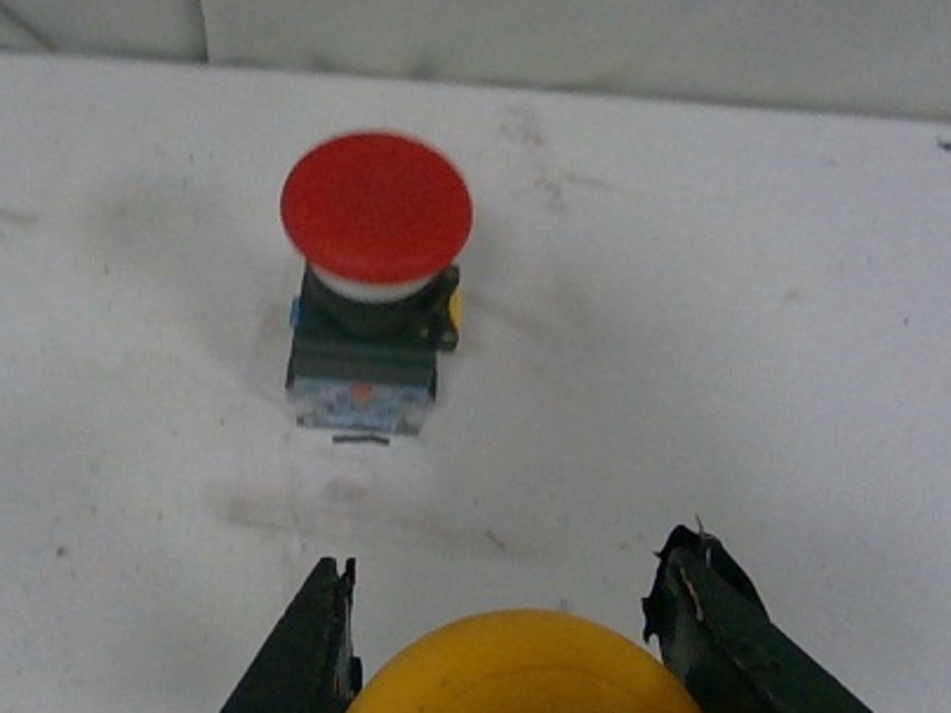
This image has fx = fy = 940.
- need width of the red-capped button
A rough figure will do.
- 38 mm
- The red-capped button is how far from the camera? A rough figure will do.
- 188 mm
